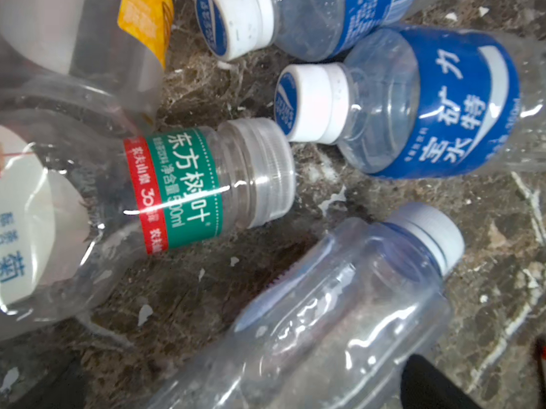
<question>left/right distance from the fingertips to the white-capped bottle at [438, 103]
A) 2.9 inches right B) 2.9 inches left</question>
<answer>A)</answer>
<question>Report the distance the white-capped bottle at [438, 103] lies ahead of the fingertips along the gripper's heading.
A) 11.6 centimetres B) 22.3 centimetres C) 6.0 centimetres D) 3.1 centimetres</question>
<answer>C)</answer>
